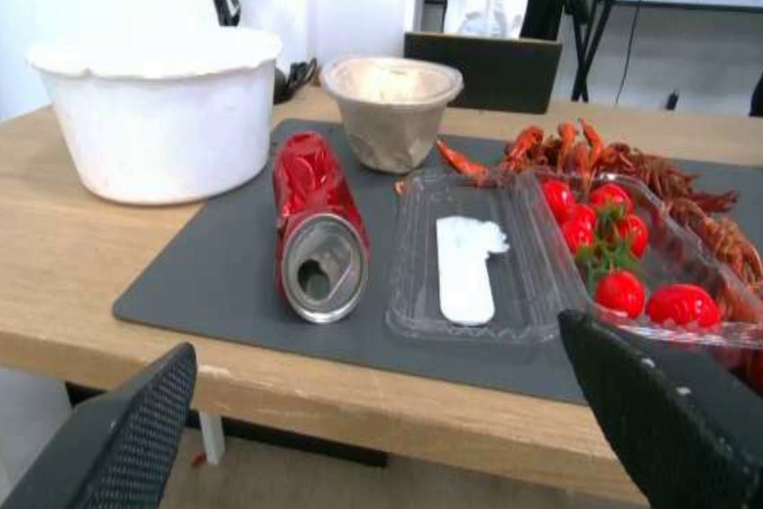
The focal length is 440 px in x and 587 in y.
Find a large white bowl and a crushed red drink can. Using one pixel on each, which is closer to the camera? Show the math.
Large white bowl: pixel (165, 121), depth: about 35.9 cm
Crushed red drink can: pixel (321, 247), depth: about 26.6 cm
Comparison: 26.6 < 35.9
Closer: crushed red drink can
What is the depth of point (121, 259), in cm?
33.7
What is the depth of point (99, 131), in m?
0.36
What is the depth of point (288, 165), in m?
0.34
